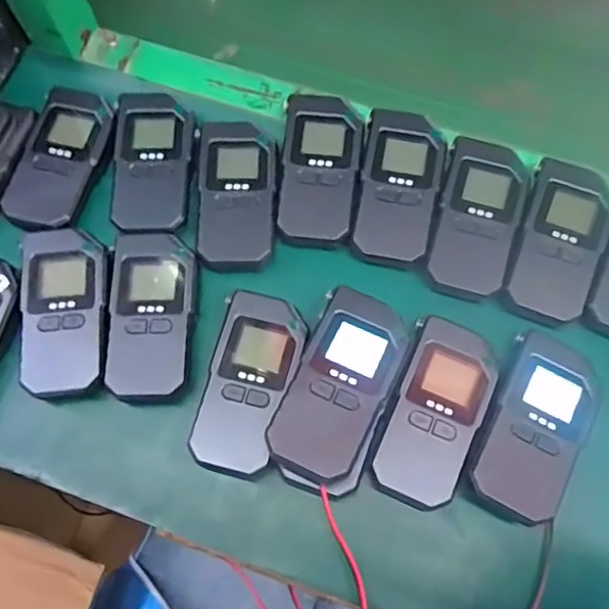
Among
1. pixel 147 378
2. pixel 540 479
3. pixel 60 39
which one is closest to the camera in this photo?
pixel 540 479

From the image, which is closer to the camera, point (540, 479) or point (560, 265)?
point (540, 479)

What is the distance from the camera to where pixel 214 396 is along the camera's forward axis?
0.380 m

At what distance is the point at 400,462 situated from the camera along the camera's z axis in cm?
36.2

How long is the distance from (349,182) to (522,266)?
0.134 metres

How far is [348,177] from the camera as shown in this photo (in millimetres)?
432

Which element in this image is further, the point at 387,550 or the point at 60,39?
the point at 60,39

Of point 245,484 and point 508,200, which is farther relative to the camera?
point 508,200

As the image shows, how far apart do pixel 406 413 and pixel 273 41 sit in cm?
55.0

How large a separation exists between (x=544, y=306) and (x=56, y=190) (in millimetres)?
351

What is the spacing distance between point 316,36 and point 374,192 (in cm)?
38.8

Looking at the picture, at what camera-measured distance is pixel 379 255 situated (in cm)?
41.7

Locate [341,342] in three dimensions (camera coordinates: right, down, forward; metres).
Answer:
(0.025, 0.026, 0.396)

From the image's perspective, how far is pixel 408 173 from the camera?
431 millimetres

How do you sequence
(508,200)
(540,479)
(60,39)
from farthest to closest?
(60,39)
(508,200)
(540,479)

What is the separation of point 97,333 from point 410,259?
0.713 feet

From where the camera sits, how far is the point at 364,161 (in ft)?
1.423

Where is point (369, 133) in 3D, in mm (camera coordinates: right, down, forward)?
(48, -125, 441)

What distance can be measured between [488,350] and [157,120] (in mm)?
293

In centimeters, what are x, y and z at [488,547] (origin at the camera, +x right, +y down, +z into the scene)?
(11.4, 14.9, 36.1)

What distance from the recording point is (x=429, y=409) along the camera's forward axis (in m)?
0.373

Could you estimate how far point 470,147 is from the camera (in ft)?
1.429

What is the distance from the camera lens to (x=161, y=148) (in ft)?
1.467
